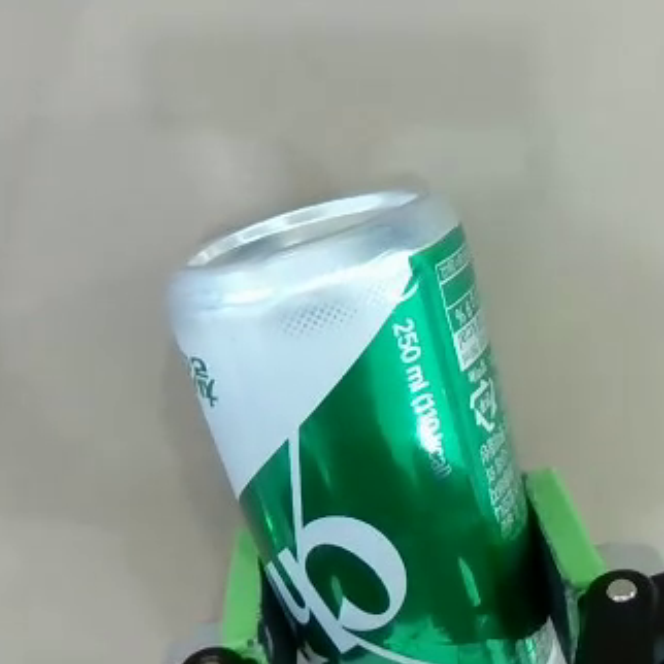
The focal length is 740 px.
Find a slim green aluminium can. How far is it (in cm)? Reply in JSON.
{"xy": [328, 322], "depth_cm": 9.7}
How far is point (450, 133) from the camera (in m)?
0.141
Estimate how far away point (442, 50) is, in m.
0.136
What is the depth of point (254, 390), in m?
0.103
